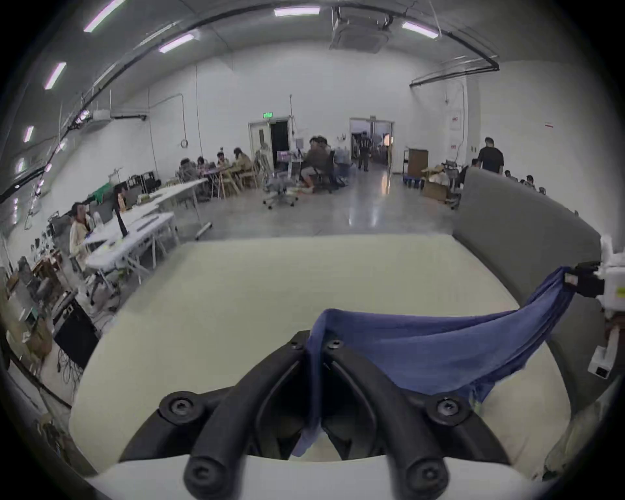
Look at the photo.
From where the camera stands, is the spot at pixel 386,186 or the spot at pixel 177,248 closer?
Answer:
spot at pixel 177,248
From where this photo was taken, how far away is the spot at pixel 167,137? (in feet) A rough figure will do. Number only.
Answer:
16
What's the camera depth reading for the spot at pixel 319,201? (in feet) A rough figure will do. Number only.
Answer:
12
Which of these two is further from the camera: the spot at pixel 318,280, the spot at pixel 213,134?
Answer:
spot at pixel 213,134
